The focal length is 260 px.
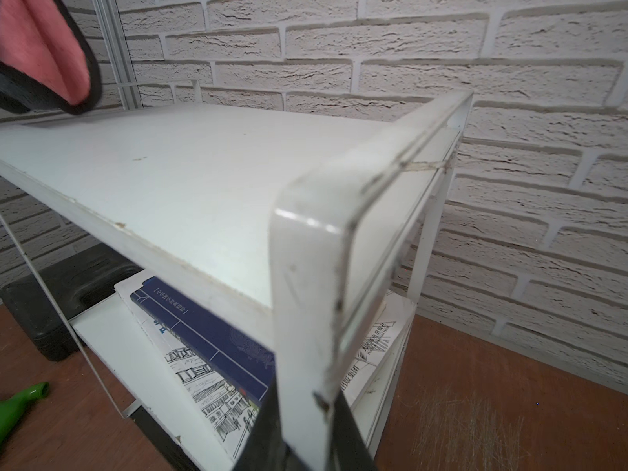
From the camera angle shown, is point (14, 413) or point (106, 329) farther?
point (14, 413)

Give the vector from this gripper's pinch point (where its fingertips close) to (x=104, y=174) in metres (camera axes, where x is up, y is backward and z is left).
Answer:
(0.076, -0.023, 0.094)

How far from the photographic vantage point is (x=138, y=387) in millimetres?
221

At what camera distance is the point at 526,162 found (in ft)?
1.22

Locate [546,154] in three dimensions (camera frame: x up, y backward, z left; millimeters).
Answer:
(101, -357, -309)

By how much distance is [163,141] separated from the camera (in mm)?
162

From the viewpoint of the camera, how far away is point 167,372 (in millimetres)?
225

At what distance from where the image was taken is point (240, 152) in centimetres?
14.2

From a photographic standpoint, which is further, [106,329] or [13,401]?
[13,401]

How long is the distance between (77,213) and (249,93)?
498 millimetres

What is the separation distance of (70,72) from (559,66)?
1.647 feet

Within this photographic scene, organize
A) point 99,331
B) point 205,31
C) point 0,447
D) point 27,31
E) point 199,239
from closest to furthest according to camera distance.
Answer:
point 199,239, point 27,31, point 99,331, point 0,447, point 205,31

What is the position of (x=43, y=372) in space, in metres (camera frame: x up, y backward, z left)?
(-0.209, -0.423, 0.443)

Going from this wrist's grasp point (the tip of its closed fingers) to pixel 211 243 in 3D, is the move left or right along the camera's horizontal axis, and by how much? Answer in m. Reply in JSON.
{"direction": "left", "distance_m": 0.028}

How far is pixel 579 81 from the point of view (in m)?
0.32

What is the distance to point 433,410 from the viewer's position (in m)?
0.38

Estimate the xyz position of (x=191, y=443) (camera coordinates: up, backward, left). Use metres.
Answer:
(-0.142, -0.192, 0.090)

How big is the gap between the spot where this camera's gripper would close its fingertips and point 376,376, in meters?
0.15

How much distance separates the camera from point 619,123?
1.037 ft

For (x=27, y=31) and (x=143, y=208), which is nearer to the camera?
(x=143, y=208)

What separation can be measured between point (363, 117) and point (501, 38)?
19.4cm

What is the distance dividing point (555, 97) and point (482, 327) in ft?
1.17

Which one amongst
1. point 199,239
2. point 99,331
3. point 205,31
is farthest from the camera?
point 205,31

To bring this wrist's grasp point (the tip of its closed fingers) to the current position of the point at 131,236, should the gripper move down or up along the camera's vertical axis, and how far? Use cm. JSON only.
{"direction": "up", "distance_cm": 4.9}

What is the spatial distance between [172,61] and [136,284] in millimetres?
525

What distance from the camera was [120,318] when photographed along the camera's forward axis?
0.911 ft

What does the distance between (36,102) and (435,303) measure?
595mm
